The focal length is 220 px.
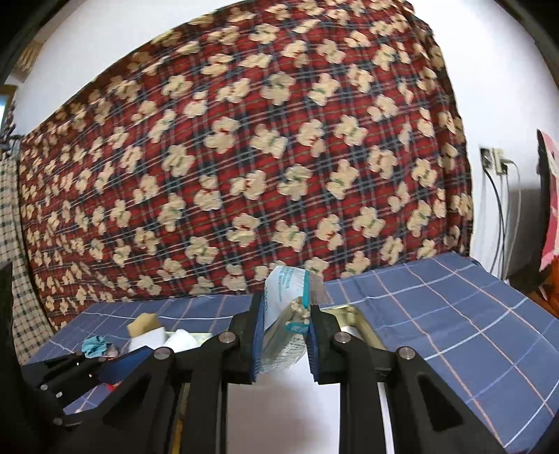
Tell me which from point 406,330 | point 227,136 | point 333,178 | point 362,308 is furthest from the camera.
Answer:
point 333,178

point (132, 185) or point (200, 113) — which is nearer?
point (200, 113)

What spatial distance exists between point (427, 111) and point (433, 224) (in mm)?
302

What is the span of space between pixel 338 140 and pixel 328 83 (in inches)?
5.53

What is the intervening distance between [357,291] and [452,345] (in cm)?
23.4

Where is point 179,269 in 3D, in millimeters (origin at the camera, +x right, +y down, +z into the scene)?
(-247, 69, 470)

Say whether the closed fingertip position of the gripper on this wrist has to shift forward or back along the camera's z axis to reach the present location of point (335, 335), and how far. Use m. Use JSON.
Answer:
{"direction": "back", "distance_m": 0.049}

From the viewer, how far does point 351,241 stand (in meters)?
0.47

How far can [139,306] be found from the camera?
47.6 cm

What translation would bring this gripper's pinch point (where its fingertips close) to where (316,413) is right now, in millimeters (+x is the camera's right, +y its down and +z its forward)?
(35, 148, 43)

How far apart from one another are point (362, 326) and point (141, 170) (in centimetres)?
52.9

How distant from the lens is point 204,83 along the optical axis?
1.208 ft

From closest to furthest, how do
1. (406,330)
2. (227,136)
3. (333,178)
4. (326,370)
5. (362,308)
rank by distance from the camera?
1. (326,370)
2. (406,330)
3. (362,308)
4. (227,136)
5. (333,178)

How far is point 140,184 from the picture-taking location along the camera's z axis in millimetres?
403

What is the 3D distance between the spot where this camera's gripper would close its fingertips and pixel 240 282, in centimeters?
38.5

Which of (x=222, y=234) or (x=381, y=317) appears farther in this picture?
(x=222, y=234)

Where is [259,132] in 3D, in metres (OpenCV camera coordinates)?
(-0.046, -0.219, 0.395)

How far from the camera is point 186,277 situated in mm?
479

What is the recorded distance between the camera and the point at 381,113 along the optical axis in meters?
0.39

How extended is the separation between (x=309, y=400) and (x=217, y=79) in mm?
593

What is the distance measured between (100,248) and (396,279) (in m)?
0.77

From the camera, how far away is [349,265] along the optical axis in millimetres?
489

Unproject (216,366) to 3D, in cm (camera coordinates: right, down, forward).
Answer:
(-2.2, 4.2, 6.1)

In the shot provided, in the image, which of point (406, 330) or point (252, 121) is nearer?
point (406, 330)

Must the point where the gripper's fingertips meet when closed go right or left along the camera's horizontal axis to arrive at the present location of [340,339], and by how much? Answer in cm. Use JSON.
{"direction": "right", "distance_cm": 2.2}

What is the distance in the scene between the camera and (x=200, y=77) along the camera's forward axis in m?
0.36

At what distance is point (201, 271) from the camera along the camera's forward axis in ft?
1.56
